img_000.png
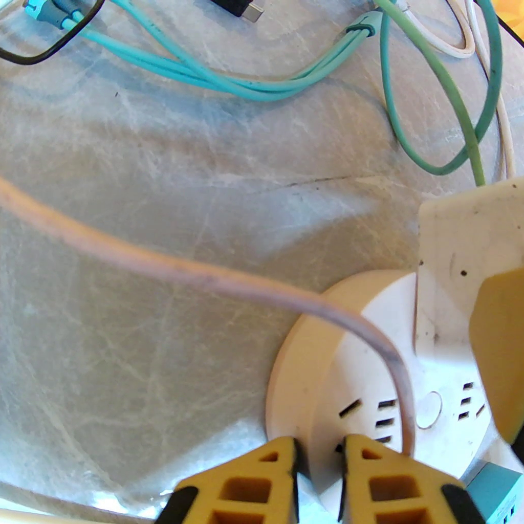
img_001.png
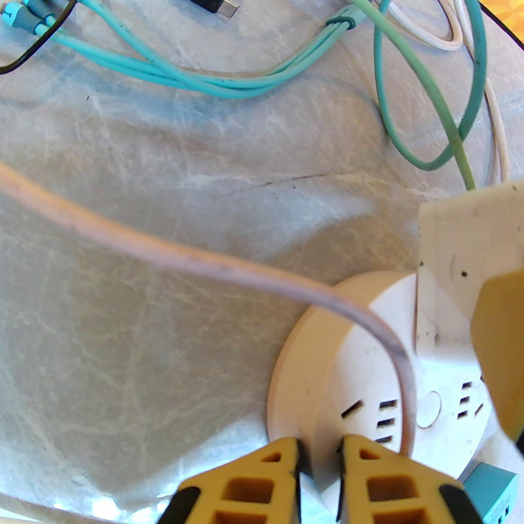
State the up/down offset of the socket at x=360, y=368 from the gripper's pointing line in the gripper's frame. 0.7 inches up
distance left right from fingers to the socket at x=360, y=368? 0.8 inches right
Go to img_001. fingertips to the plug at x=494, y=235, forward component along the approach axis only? 0.4 inches
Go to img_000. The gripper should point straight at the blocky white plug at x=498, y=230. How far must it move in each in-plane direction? 2.0 inches right, 2.3 inches up
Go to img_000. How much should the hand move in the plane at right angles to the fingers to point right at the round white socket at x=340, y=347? 0.5 inches right, 1.0 inches up
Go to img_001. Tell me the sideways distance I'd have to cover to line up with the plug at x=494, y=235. 2.1 inches right
